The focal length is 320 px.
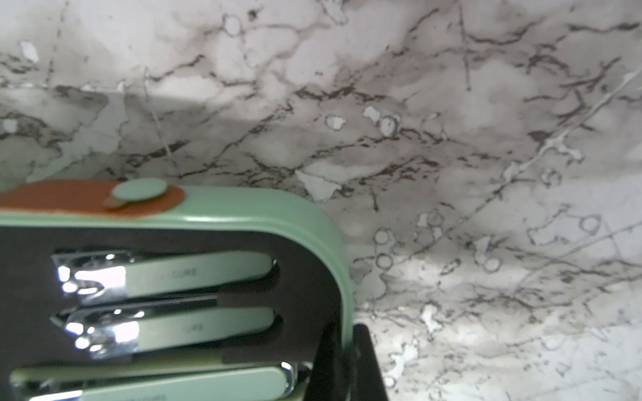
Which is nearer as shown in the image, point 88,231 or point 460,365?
point 88,231

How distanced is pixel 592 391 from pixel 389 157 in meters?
0.106

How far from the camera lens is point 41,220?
0.246 ft

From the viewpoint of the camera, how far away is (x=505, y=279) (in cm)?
9.8

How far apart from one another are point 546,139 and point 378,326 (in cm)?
7.6

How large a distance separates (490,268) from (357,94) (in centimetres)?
6.5

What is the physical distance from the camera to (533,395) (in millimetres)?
113

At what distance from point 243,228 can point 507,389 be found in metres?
0.109

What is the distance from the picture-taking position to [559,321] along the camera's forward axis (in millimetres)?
101

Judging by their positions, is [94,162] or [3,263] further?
[94,162]

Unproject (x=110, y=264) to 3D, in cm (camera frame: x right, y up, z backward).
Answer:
(-5.1, -1.4, -8.3)

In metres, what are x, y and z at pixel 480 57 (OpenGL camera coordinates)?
(0.041, 0.034, -0.075)

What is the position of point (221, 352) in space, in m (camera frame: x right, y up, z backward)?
(-0.026, -0.037, -0.092)

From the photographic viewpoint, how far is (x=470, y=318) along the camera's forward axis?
105 mm

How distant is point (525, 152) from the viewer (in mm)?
82

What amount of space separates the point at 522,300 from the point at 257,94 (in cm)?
10.1

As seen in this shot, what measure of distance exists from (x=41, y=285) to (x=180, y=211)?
0.133 ft

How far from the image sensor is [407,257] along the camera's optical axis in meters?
0.100

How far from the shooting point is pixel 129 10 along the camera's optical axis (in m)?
0.084

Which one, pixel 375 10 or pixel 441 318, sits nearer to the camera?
pixel 375 10

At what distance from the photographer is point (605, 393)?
0.356 feet
